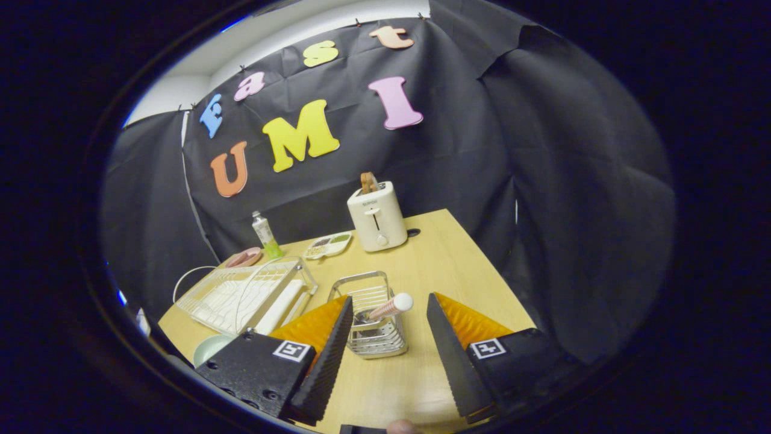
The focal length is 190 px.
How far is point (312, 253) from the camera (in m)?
0.586
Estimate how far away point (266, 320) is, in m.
0.265
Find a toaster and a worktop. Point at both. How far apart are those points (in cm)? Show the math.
Toaster: pixel (377, 215), depth ≈ 45.7 cm
Worktop: pixel (421, 253), depth ≈ 43.6 cm
Offset across the image ≈ 14.2 cm
Depth offset = 45.7 - 43.6 = 2.1 cm
Total distance = sqrt(offset across the image^2 + depth offset^2) = sqrt(14.2^2 + 2.1^2) = 14.4 cm
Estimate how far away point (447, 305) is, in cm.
11.5
